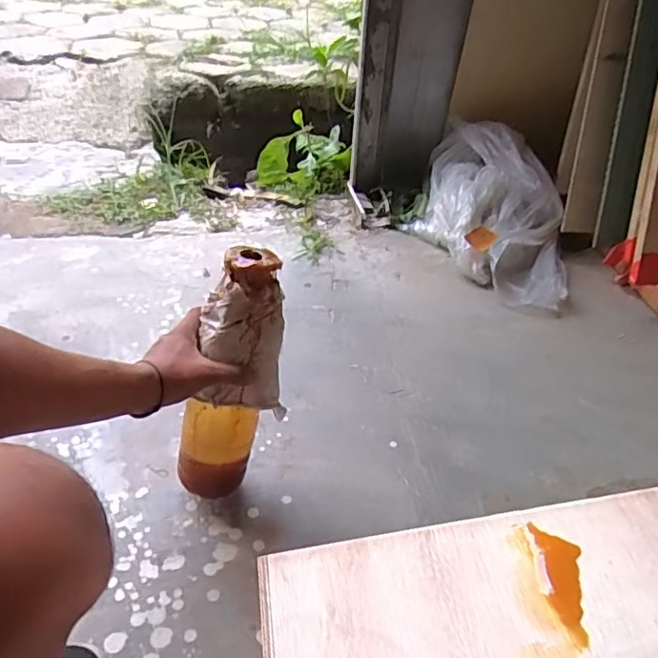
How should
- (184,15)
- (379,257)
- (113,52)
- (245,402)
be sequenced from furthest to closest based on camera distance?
(184,15) > (113,52) > (379,257) > (245,402)

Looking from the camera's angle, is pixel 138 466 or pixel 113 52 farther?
pixel 113 52

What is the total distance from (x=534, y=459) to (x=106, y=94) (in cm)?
155.7

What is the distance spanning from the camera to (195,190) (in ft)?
4.86

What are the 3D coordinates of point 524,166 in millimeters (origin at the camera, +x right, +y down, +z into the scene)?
(423, -351, 1262)

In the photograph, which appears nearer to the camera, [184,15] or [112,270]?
[112,270]

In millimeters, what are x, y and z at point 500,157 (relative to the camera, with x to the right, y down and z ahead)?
(386, -386, 1318)

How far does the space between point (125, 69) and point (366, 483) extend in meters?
1.57

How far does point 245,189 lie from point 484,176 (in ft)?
1.98

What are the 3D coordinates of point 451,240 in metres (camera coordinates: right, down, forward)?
(0.255, -0.183, 1.216)

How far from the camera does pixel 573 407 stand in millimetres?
926

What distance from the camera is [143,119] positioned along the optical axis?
1.67 m

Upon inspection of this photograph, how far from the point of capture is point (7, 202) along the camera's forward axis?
4.560 feet

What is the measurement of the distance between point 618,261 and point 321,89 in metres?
0.99

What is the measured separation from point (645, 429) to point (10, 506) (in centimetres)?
91.5

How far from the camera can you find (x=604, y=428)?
0.90 m

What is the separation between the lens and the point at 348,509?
0.75m

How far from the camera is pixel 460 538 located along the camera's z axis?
552 millimetres

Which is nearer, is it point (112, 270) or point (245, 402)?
point (245, 402)

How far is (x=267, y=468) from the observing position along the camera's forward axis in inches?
31.22

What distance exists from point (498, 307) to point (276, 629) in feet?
2.61

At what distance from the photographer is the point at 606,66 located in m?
1.18

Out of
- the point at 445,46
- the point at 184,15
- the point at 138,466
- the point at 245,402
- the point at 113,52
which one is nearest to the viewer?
the point at 245,402
